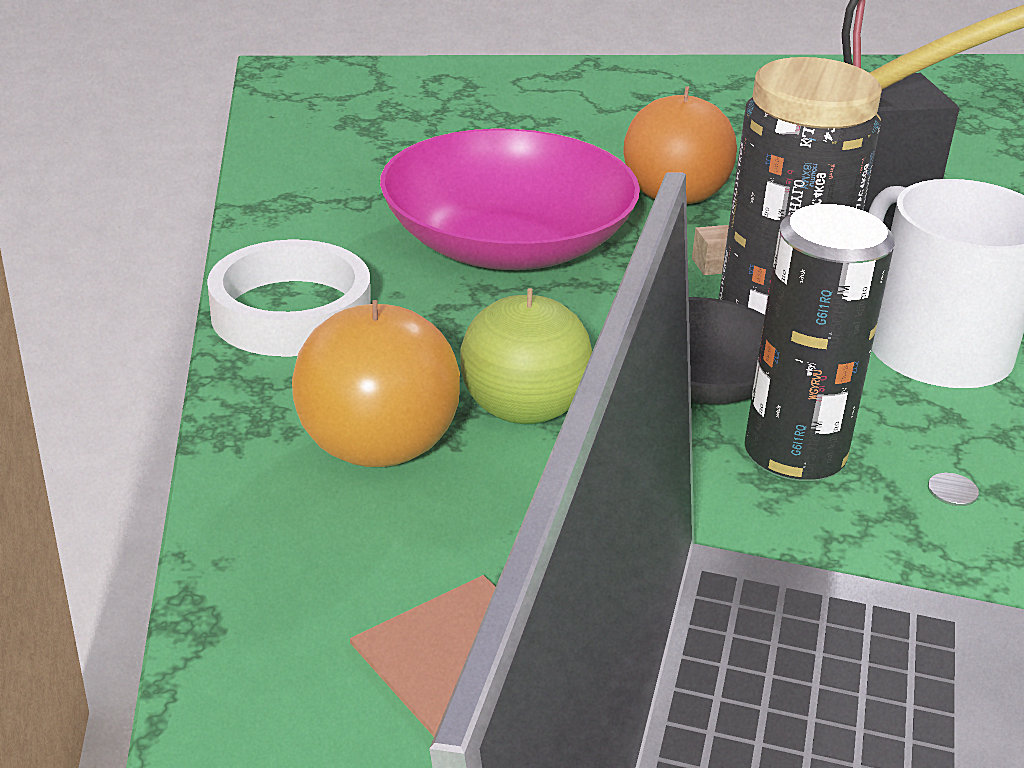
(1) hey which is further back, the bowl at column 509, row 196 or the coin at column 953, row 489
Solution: bowl
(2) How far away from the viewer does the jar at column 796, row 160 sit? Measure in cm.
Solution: 74
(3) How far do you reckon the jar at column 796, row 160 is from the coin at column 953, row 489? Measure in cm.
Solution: 19
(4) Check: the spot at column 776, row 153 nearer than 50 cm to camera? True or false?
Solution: false
